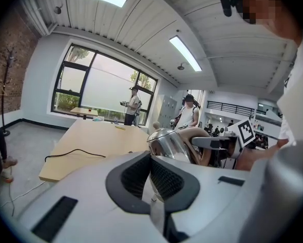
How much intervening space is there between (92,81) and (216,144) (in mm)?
2875

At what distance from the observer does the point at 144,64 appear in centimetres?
233.5

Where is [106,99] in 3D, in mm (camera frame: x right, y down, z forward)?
(-1490, -718, 2286)

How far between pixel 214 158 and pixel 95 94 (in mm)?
2831

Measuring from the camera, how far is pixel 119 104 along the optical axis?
2.62 m

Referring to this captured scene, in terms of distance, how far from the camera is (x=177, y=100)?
391.3cm

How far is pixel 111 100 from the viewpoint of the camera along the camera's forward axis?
2.40 m

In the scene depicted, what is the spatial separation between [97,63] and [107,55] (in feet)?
1.36

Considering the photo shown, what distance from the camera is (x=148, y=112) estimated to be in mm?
3377

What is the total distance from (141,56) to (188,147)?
2.98 m

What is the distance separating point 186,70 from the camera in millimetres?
2328

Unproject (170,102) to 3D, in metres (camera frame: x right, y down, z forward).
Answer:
(0.794, -0.768, 3.078)

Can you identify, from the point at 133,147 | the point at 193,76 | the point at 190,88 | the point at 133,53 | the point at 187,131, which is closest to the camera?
the point at 187,131

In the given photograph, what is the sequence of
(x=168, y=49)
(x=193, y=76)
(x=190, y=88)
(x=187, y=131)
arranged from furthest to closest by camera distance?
(x=190, y=88)
(x=193, y=76)
(x=168, y=49)
(x=187, y=131)

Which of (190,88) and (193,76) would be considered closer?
(193,76)

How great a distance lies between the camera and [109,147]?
556 mm

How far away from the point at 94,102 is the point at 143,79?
79.43 inches

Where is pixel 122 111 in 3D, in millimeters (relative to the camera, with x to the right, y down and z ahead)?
(-1095, -369, 2740)

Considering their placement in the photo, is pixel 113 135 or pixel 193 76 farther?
pixel 193 76

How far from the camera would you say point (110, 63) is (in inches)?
77.77

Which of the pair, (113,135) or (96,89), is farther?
(96,89)

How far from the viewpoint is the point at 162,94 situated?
10.523ft

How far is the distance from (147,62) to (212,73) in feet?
7.18
